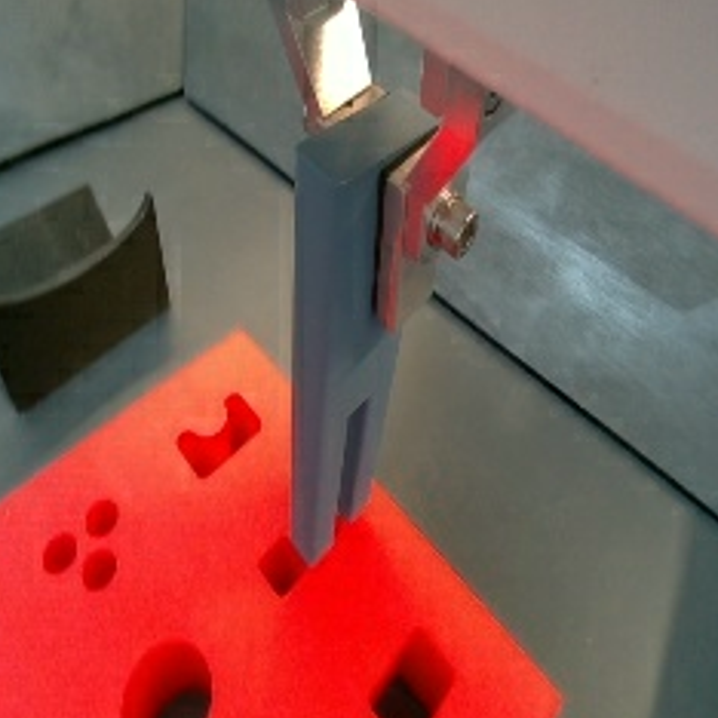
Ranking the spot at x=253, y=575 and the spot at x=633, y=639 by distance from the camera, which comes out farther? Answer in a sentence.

The spot at x=633, y=639 sits farther back.

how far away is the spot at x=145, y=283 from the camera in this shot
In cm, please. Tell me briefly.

Maybe 35.0 cm.

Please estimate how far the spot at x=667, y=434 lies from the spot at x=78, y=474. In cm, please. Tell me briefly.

approx 37.3 cm

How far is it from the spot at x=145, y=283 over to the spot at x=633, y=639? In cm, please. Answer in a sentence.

I'd say 36.2 cm.

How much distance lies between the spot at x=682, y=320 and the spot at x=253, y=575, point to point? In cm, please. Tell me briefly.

Roughly 31.8 cm.

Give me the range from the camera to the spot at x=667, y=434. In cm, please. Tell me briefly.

Somewhere near 34.1 cm.

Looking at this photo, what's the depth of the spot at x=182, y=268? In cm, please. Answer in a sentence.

The depth is 40.3 cm.

